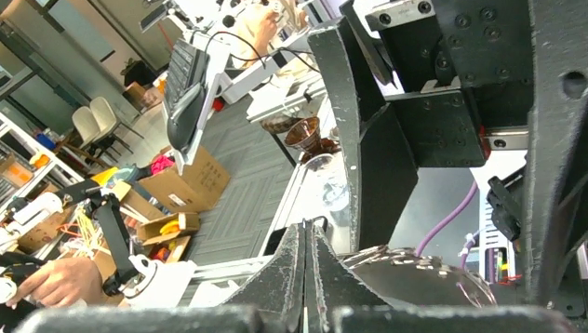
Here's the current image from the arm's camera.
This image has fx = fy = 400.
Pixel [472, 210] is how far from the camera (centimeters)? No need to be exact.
62cm
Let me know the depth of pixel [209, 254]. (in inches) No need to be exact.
103in
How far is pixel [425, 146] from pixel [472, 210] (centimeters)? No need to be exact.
46cm
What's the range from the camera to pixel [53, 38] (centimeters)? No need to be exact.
530cm
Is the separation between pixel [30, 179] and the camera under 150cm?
no
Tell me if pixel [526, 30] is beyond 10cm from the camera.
yes
